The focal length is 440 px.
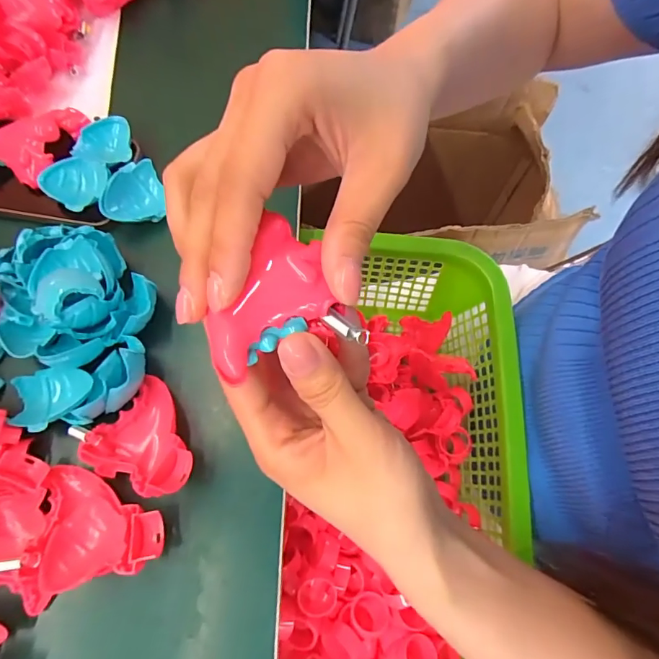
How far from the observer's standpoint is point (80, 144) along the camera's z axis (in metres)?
0.306

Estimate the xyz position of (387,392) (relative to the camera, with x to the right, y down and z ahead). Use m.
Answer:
(0.053, 0.058, 0.399)

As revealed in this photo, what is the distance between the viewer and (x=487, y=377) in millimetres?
355

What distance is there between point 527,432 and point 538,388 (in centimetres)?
3.2

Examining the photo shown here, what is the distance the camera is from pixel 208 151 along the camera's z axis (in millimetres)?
160

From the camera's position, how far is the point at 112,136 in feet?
1.047

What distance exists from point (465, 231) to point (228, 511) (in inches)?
19.03

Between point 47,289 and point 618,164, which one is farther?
point 618,164

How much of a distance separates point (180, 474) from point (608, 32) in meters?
0.377

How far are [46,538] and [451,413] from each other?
286 mm

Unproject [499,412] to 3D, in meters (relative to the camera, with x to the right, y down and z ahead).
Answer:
(0.131, 0.064, 0.335)

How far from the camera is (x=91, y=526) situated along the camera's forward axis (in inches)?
9.08

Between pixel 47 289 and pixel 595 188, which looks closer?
pixel 47 289

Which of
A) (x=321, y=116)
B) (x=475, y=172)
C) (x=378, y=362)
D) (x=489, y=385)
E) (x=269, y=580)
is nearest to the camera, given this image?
(x=321, y=116)

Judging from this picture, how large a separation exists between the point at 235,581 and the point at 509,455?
8.00 inches

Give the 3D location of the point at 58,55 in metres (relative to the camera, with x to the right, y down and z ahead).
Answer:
(-0.211, -0.213, 0.338)

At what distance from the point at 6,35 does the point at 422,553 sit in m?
0.451

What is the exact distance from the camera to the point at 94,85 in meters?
0.354

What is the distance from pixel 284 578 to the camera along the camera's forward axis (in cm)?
28.9

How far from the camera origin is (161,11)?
1.376 ft

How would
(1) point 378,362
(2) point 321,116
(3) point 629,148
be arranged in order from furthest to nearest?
(3) point 629,148 → (1) point 378,362 → (2) point 321,116

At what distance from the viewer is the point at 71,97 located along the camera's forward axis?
0.349m

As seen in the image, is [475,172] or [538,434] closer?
[538,434]
